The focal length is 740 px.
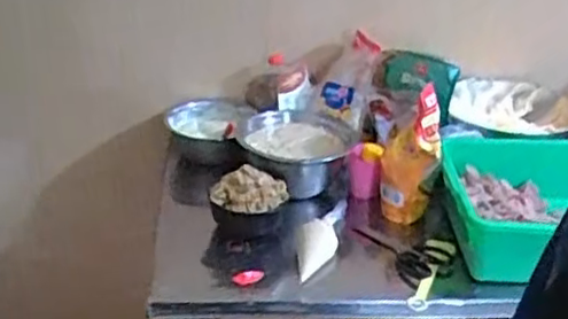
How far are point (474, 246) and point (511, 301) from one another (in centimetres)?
10.1

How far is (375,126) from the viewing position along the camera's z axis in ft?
4.988

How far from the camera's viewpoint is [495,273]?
4.081ft

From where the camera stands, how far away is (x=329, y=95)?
1.534 metres

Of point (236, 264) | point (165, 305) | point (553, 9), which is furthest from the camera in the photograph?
point (553, 9)

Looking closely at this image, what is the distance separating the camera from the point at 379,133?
5.006 feet

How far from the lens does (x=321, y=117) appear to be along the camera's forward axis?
4.938 ft

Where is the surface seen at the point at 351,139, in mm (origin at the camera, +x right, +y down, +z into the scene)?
(137, -41, 1525)

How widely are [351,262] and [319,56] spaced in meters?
0.460

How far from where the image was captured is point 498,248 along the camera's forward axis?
4.003 ft

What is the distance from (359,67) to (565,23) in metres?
0.446

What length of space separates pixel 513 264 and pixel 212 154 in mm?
592

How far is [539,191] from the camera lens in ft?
4.660

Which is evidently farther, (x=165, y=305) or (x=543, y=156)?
(x=543, y=156)

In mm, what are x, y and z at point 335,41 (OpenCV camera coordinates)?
(111, -255, 1632)

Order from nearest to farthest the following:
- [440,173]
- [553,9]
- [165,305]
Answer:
[165,305]
[440,173]
[553,9]

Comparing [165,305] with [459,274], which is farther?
[459,274]

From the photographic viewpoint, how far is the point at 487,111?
1719mm

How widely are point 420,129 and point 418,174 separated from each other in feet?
0.268

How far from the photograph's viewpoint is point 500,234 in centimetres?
120.4

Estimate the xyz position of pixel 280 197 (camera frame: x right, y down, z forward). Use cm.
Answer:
(-0.6, 6.8, 132.2)

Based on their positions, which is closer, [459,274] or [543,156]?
[459,274]

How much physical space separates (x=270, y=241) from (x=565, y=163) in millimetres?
587
